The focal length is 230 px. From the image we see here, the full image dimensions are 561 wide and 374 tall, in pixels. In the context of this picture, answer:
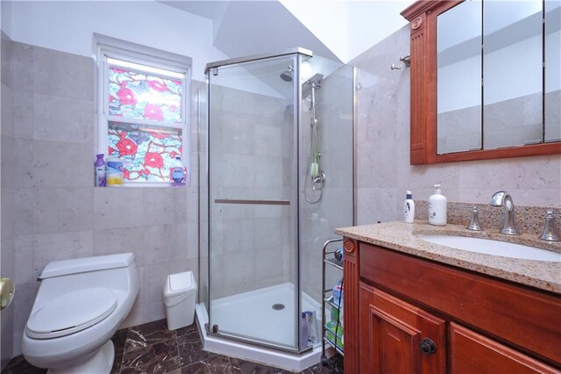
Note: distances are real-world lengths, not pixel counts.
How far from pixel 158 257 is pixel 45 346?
808 mm

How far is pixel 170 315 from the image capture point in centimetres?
171

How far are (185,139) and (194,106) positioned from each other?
297mm

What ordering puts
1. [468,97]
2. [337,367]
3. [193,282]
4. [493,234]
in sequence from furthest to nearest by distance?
[193,282]
[337,367]
[468,97]
[493,234]

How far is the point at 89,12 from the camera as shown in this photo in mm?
1630

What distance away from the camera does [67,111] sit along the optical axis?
1.55 meters

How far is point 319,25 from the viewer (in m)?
1.56

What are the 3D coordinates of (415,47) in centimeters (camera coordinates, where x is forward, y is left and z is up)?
(123, -73, 75)

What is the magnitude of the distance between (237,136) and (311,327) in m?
1.51

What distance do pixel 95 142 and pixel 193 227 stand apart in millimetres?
955

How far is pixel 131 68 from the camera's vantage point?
1888mm

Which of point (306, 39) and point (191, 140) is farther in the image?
point (191, 140)

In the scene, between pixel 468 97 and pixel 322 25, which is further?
pixel 322 25

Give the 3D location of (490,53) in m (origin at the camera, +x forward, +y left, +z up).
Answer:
(1.01, -0.94, 0.59)

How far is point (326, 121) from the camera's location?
173 centimetres

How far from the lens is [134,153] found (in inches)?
74.7

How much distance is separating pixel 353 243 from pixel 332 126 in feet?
3.52

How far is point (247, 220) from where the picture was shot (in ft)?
6.33

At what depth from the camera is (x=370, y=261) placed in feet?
2.86

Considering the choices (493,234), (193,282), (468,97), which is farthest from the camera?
(193,282)

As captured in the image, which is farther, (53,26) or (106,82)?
(106,82)

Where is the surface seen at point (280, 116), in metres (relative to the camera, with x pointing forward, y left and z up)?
(1.72, 0.00, 0.53)

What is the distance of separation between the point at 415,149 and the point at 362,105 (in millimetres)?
523
